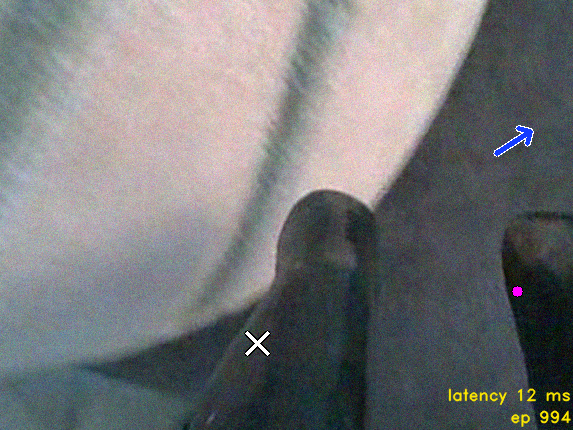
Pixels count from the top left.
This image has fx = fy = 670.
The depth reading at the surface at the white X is 67 mm.
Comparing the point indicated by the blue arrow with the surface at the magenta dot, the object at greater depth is the point indicated by the blue arrow.
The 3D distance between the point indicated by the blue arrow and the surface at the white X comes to 207 mm.
